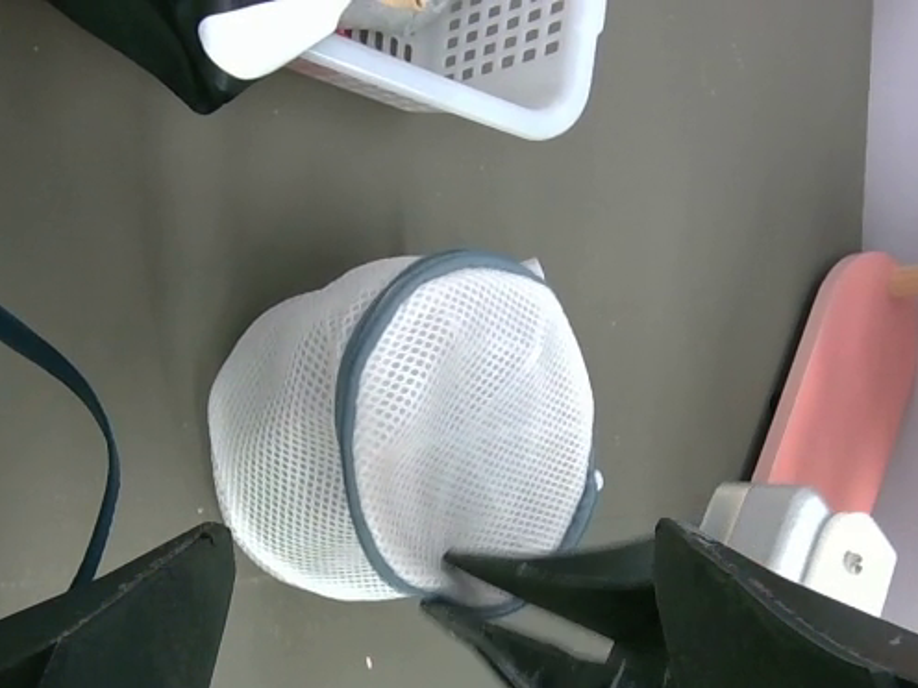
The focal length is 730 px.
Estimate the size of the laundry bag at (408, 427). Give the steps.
Real size ~ 18.8 cm
Edge pixels: (213, 452), (593, 404)
Size in the image = sqrt((593 - 213)**2 + (452 - 404)**2) = 383 px
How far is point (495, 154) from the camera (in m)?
0.46
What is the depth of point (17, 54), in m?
0.31
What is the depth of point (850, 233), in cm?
69.0
